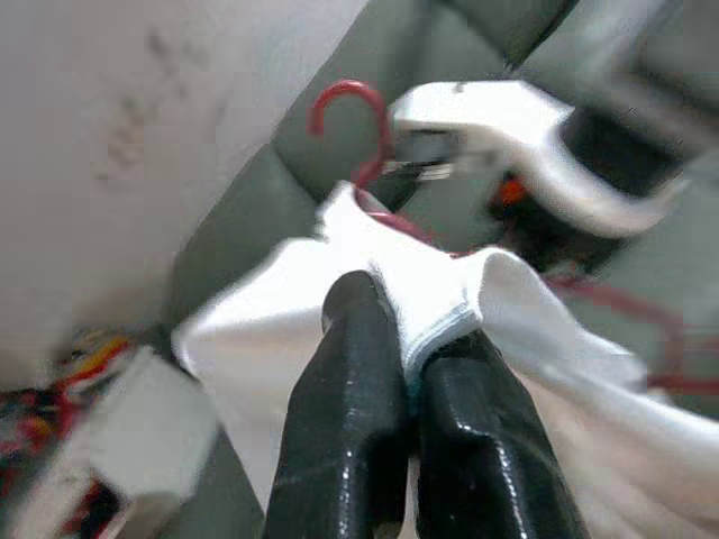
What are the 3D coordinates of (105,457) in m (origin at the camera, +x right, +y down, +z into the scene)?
(-0.545, 0.401, 0.961)

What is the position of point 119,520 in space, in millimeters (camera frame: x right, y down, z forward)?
(-497, 518, 929)

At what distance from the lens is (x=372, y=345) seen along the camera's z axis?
63 mm

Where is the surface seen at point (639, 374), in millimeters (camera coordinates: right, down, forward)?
(67, 25, 107)

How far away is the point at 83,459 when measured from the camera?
0.935 meters

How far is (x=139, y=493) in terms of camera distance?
37.54 inches

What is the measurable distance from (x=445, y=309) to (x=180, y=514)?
1.111 m

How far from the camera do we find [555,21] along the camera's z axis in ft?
3.082

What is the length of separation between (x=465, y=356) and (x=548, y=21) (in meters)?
1.094

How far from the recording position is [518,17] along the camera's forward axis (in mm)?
943

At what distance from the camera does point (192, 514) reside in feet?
3.111

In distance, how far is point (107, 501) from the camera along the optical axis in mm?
929

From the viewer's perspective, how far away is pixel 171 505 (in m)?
0.968

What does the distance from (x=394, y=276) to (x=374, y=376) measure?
0.088 ft

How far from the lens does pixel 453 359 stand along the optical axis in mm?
62

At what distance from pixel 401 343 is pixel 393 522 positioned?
0.024 metres

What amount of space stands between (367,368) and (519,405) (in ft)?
0.067
